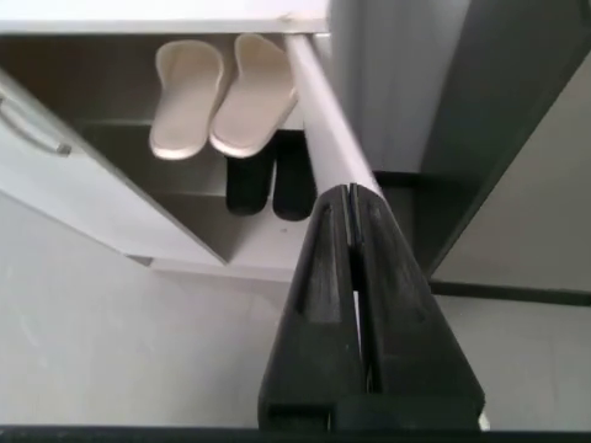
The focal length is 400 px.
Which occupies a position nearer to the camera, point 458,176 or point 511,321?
point 458,176

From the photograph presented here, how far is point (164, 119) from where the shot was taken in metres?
0.54

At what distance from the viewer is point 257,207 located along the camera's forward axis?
0.75 m

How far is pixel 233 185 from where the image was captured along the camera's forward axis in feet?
2.50

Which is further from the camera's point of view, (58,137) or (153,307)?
(153,307)

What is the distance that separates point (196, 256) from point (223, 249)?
6.8cm

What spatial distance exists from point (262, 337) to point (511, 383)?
24.59 inches

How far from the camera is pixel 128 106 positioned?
587 millimetres

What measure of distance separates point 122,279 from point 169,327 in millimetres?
203

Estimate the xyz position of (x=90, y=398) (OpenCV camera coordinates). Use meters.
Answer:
(-0.543, 0.470, 1.100)

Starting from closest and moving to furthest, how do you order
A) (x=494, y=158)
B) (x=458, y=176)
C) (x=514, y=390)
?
1. (x=494, y=158)
2. (x=458, y=176)
3. (x=514, y=390)

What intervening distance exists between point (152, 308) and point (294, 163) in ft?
2.13

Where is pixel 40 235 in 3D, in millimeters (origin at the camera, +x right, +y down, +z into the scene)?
(-774, 43, 1265)

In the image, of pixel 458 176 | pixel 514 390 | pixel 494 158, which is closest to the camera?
pixel 494 158

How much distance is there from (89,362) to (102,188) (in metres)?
0.73

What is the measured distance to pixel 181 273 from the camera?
1.14m

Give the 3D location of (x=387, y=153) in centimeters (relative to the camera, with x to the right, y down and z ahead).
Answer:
(23.2, -17.4, 100.8)

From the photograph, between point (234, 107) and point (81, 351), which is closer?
point (234, 107)

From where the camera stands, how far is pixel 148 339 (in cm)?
111.4

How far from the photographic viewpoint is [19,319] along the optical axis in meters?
1.20

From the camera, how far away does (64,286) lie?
1200 mm

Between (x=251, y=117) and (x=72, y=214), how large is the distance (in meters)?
0.44

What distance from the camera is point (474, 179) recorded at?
49.1 centimetres
